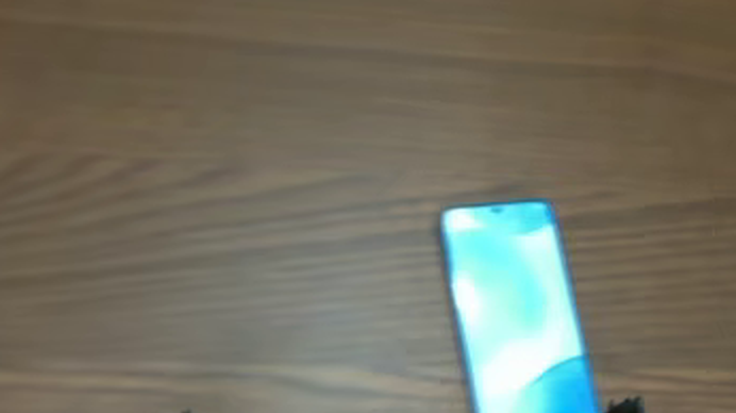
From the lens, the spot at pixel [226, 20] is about 463 mm away.
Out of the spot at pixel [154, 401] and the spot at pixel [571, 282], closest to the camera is the spot at pixel [154, 401].
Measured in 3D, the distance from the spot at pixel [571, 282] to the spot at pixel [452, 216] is 89 mm.
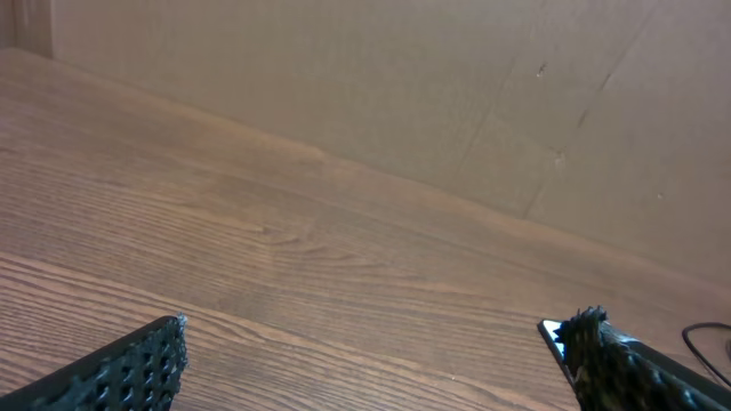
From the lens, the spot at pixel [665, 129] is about 582 mm away.
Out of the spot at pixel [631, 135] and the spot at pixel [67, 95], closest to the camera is the spot at pixel [67, 95].
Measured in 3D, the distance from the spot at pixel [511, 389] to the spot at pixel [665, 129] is 518 mm.
